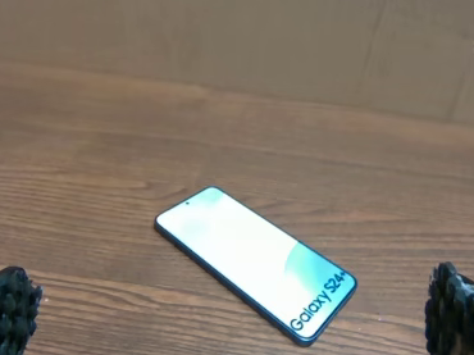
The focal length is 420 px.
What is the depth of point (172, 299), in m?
0.29
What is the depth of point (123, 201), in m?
0.38
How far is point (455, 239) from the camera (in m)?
0.39
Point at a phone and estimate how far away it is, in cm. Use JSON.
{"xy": [270, 269], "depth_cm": 31.5}
